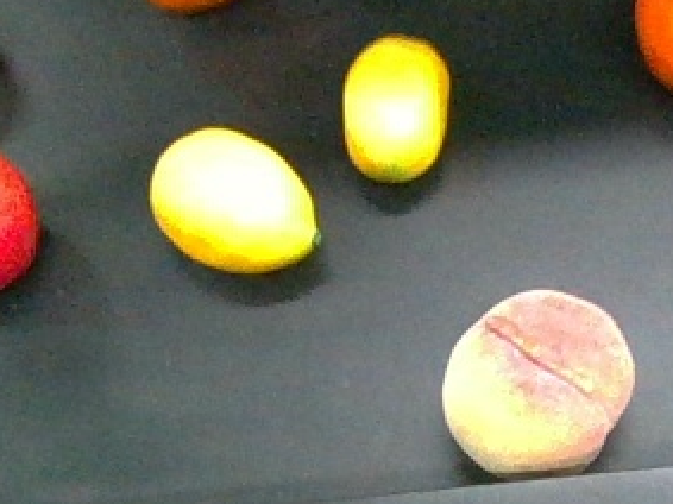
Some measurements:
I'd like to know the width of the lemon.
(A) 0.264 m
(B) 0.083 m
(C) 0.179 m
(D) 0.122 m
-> (B)
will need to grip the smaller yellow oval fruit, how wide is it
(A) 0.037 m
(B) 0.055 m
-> (B)
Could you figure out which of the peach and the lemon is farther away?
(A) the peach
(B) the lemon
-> (B)
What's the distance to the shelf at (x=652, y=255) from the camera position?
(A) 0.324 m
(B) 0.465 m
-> (B)
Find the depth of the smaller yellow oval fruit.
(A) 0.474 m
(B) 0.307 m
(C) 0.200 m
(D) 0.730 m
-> (A)
